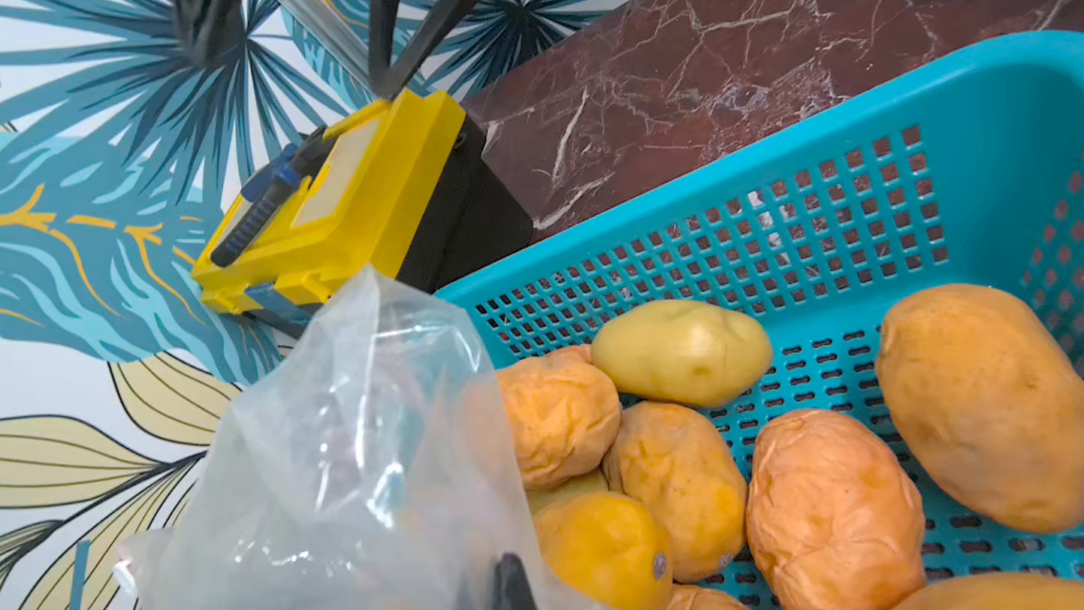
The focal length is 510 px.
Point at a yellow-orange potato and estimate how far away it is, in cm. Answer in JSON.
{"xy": [836, 507], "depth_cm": 19.3}
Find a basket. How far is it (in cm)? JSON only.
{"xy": [1022, 169], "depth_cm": 20.4}
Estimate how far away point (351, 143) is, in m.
0.429
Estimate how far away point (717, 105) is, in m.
0.428
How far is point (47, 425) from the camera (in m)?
0.477
